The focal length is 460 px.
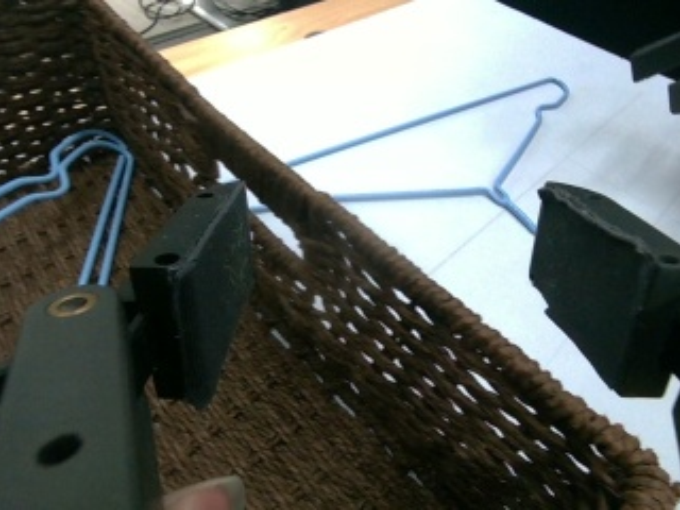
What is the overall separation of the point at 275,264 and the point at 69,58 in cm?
21.0

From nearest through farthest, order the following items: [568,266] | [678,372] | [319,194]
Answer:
[678,372]
[568,266]
[319,194]

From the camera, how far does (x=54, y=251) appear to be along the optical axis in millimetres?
295

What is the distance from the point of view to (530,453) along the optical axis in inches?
5.94

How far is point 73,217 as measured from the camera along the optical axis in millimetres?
313

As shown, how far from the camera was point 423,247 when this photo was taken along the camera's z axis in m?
0.32

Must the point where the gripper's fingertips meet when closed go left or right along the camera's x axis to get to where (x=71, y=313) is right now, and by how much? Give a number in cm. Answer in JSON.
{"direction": "left", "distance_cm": 5.2}

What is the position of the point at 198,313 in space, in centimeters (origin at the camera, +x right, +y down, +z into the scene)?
(-2.4, 1.0, 8.2)

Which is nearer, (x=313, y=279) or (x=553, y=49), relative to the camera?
(x=313, y=279)

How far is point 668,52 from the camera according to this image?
34.9cm

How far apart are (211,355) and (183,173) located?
21.2 centimetres

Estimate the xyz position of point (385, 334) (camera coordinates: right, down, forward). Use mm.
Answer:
(19, 33, 189)

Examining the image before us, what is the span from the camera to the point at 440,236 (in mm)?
332

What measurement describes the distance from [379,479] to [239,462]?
6.8 centimetres

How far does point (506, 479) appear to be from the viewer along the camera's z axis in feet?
0.54

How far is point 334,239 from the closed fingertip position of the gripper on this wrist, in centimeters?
8.2

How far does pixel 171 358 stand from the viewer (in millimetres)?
82

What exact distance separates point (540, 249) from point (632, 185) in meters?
0.35

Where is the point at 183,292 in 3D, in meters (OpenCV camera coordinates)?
(-0.026, 0.006, 0.078)

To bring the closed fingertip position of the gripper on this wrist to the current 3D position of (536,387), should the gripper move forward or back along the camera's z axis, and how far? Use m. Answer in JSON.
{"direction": "forward", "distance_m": 0.029}

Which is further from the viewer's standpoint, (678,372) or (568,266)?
(568,266)

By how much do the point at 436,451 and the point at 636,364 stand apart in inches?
5.20

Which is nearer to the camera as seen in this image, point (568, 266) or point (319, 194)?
point (568, 266)

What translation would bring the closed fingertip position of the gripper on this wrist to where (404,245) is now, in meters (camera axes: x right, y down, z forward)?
(0.036, -0.002, 0.217)

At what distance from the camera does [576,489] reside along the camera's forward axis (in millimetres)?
139

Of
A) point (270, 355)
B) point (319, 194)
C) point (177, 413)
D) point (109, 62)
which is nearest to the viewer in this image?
point (319, 194)

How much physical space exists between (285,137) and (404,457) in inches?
10.67
